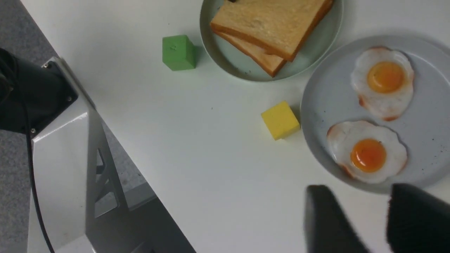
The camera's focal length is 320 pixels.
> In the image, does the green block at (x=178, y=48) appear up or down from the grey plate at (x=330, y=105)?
up
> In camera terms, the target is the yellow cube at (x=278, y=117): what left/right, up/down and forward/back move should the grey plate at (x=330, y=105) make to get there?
6.8 centimetres left, 1.5 centimetres down, 2.0 centimetres back
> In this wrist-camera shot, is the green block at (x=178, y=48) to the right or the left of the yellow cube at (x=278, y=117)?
left
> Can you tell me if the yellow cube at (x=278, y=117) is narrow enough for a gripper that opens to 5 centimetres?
yes
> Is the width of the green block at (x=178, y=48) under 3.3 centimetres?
no
